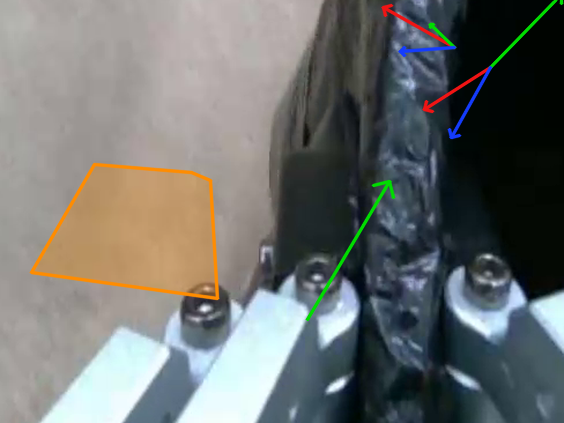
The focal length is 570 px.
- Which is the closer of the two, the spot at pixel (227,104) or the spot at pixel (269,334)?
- The spot at pixel (269,334).
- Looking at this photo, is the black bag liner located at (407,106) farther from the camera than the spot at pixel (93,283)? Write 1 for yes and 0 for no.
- 0
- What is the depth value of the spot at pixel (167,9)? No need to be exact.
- 36 centimeters.
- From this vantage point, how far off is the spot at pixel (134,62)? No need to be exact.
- 35 centimeters.
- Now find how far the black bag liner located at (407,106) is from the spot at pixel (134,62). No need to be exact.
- 28 centimeters.
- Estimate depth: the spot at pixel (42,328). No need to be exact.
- 32 centimeters.
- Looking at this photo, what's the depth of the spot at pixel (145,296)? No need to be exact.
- 33 centimeters.
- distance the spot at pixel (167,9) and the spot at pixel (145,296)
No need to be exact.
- 14 centimeters.
